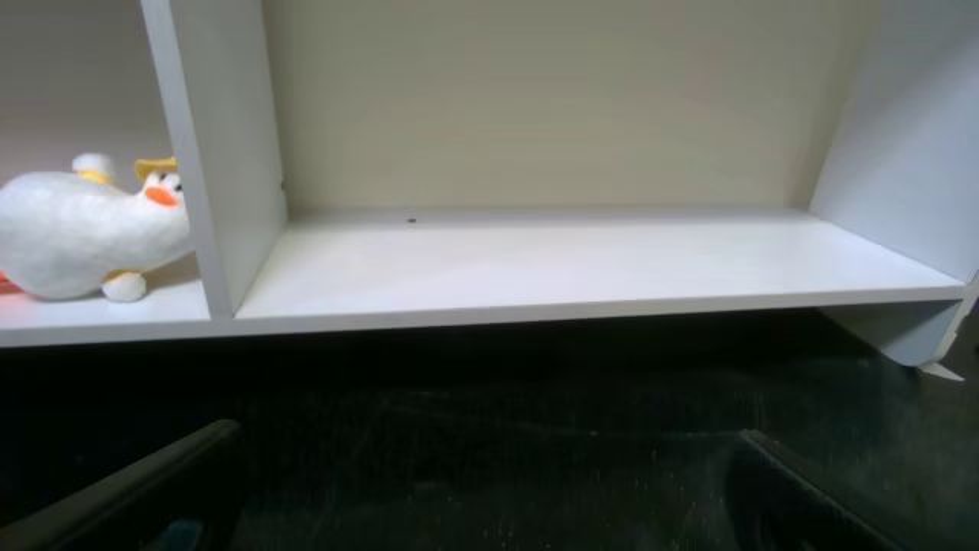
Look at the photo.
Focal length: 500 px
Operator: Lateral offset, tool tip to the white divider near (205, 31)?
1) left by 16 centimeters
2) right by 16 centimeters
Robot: 1
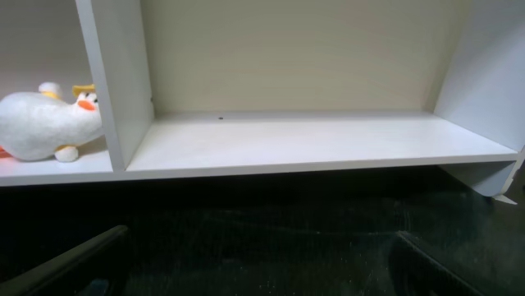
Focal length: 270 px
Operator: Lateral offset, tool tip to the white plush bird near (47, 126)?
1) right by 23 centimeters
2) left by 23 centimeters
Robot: 2
